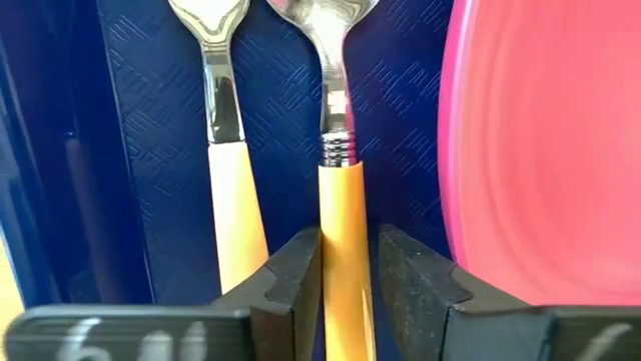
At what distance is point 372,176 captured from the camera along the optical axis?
0.11m

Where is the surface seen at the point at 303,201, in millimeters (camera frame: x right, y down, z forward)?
(-6, 6, 106)

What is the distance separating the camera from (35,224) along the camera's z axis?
78mm

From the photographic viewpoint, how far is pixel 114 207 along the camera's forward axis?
94mm

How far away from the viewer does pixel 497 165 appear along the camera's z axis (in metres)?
0.10

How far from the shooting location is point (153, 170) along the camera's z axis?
95 mm

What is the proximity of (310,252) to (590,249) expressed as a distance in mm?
114

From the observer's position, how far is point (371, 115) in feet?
0.34

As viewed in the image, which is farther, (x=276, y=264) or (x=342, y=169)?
(x=342, y=169)

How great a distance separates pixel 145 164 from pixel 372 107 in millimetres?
71

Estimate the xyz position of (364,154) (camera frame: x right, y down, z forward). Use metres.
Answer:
(0.013, -0.009, 0.107)

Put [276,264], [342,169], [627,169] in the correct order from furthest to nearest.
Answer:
[627,169] → [342,169] → [276,264]

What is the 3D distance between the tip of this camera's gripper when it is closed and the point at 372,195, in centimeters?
1.6

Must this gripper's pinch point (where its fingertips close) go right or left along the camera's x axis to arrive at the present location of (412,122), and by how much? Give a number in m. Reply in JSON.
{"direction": "right", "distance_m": 0.019}

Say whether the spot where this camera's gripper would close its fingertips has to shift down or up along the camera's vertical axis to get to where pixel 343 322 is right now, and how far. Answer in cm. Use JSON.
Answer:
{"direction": "down", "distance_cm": 2.4}

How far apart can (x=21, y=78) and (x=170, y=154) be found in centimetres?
3.6

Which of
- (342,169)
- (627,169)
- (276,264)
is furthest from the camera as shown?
(627,169)

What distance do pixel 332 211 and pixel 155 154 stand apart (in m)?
0.05

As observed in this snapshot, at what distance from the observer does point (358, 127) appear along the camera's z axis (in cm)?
10.4

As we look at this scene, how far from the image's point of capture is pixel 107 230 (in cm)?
9.4

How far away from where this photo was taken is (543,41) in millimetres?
97

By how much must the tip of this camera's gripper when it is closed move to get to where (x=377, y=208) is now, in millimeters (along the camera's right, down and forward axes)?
(9, -11, 3)

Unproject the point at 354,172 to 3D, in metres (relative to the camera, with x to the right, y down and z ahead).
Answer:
(0.009, -0.003, 0.097)

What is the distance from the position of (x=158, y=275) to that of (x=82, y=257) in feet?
0.07

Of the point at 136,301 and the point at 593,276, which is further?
the point at 593,276

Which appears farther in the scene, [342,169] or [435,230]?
[435,230]

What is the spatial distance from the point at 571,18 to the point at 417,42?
46mm
